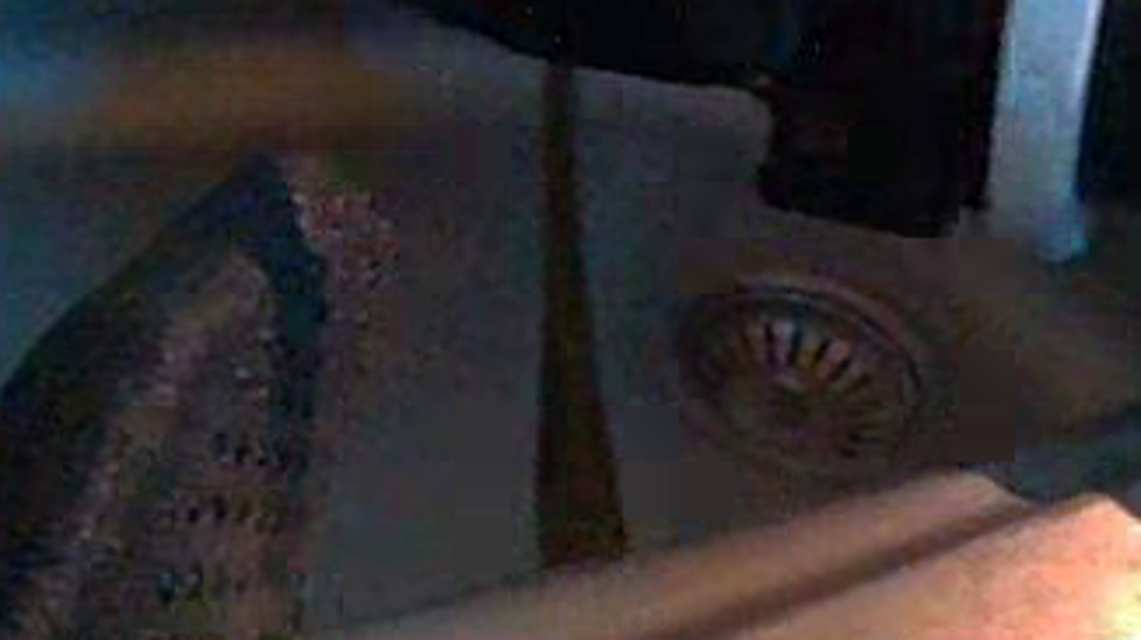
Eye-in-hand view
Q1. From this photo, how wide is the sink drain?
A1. About 7.4 centimetres across.

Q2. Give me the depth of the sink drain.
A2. Approximately 44.1 centimetres.

